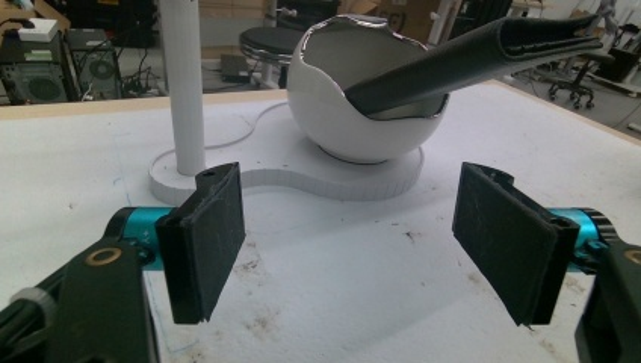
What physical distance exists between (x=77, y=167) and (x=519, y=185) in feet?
1.31

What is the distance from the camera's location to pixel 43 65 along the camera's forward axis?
110.4cm

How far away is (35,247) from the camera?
186 millimetres

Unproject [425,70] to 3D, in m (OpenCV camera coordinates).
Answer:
(0.059, -0.063, 0.184)

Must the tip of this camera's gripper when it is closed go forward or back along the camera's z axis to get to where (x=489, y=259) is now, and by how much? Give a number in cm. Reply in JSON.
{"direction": "back", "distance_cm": 2.2}

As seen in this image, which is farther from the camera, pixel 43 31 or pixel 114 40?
pixel 114 40

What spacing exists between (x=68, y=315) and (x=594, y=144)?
0.61 m

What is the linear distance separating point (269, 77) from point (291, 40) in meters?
0.91

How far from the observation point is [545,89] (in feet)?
11.04

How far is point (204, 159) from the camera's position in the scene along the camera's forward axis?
248 millimetres

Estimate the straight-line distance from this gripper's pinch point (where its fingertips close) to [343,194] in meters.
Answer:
0.15

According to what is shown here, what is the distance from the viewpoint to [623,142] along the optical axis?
1.614ft

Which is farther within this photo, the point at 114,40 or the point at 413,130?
the point at 114,40

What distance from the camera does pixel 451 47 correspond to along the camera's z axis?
6.65 inches

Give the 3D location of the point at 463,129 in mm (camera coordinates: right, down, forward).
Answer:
(187, -69, 430)

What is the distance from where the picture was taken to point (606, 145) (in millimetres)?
472

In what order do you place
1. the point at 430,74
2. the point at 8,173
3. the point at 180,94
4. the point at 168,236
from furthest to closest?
the point at 8,173 > the point at 180,94 > the point at 430,74 > the point at 168,236

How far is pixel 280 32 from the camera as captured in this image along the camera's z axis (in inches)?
49.04

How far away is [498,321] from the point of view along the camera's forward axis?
0.20 metres

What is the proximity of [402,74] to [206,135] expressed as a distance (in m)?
0.18

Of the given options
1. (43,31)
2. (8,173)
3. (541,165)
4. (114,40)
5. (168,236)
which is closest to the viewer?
(168,236)

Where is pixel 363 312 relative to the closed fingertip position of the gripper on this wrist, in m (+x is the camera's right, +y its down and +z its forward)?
(0.015, 0.067, 0.072)

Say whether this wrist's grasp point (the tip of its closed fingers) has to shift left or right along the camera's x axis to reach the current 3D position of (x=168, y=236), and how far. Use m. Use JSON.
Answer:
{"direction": "left", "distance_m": 0.042}

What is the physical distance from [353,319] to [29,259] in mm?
181

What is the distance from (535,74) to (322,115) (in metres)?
4.35

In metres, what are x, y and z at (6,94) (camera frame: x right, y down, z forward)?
(-1.062, -0.294, 1.104)
